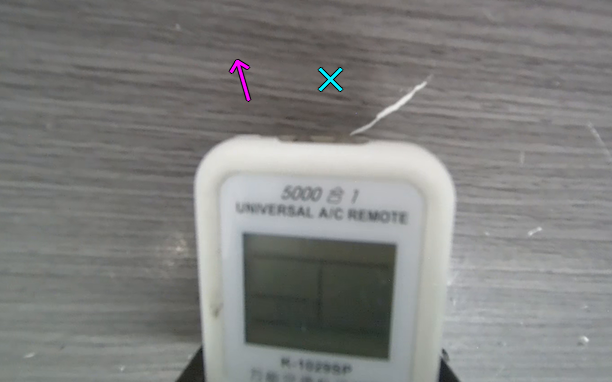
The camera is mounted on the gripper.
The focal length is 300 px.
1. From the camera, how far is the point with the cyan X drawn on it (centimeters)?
7.3 centimeters
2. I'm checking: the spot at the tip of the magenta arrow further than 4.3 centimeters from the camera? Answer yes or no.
Yes
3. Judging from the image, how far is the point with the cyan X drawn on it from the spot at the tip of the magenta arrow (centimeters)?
2.3 centimeters
